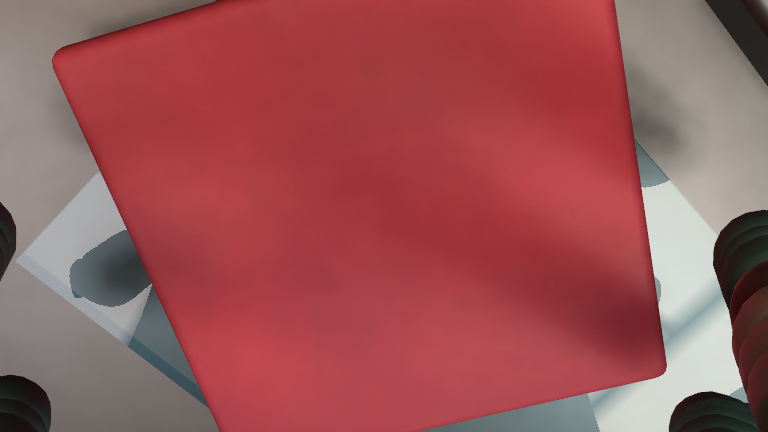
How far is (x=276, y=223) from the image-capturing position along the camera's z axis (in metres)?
0.137

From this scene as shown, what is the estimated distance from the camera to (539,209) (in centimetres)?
13.6

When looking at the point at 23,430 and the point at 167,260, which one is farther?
the point at 167,260

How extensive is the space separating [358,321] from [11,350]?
83 millimetres

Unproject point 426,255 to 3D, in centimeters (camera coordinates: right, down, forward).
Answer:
(0.8, 0.8, 14.0)

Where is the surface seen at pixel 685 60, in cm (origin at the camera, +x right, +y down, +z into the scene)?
(5.9, -3.0, 13.7)

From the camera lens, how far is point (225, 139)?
13.0cm

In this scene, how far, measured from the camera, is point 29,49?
0.444 ft

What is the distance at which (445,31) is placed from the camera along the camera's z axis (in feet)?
0.403

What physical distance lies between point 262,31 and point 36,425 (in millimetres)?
80

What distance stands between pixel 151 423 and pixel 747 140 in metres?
0.148

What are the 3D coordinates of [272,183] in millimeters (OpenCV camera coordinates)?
(-21, -6, 133)

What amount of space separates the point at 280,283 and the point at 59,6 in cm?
6.7

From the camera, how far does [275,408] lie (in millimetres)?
154

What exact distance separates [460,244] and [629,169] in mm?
35

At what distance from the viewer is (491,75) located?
126 mm

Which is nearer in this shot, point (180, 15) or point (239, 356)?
point (180, 15)

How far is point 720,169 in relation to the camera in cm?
14.6

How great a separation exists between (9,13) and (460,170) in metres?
0.090

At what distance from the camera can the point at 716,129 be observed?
0.467ft
